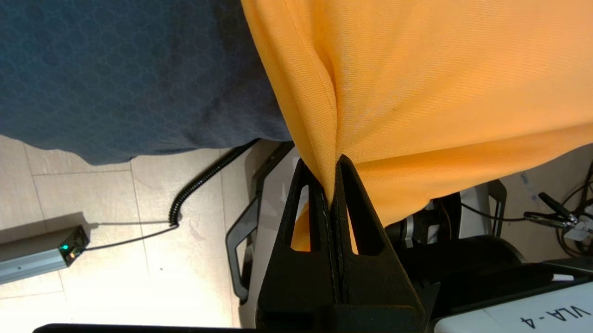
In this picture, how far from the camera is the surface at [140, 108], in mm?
158 mm
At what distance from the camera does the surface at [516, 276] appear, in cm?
31.4 cm
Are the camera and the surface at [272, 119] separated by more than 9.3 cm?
yes
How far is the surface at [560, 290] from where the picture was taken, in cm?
29.1 cm
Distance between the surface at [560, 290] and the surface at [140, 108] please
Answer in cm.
39.2 cm
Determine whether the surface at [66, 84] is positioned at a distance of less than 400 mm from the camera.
yes
